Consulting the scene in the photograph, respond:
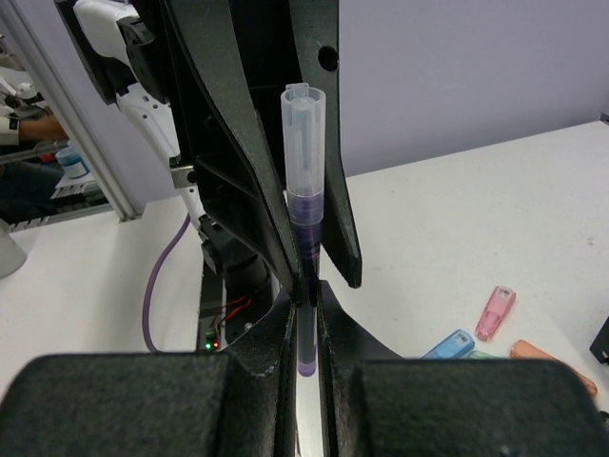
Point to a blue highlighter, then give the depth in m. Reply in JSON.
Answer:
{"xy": [449, 345], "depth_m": 0.445}

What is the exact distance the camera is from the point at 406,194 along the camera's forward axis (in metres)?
0.69

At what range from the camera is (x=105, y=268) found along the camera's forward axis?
0.67 metres

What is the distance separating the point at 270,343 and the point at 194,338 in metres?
0.48

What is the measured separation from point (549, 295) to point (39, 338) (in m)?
0.74

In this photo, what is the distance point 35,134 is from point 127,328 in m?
1.03

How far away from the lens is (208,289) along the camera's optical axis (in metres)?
0.59

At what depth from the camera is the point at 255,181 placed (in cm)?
12.2

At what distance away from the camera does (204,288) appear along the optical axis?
0.59 metres

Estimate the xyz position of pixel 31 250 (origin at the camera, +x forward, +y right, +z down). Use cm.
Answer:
(74.4, -56.4, 3.3)

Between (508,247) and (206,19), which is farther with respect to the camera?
(508,247)

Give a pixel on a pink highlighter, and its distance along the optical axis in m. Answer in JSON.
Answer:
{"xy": [495, 313], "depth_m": 0.467}

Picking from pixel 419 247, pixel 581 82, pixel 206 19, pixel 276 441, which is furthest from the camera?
pixel 581 82

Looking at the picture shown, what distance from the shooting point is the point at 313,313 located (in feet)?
0.45

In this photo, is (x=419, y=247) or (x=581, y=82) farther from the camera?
(x=581, y=82)

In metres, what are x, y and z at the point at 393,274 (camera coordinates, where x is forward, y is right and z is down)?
(0.557, 0.121, 0.060)

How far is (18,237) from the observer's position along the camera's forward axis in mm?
786

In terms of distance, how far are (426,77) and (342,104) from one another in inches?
6.62

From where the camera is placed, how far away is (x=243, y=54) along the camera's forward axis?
14.1cm

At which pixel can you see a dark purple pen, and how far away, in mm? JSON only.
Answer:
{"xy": [304, 228], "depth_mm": 121}
